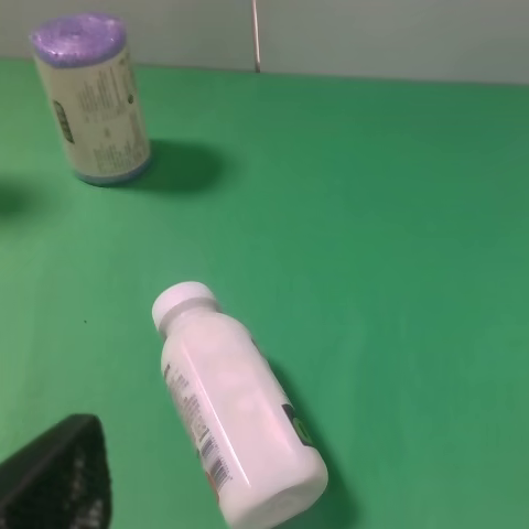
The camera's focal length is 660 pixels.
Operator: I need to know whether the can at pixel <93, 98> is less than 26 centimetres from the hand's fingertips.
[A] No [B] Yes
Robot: [A]
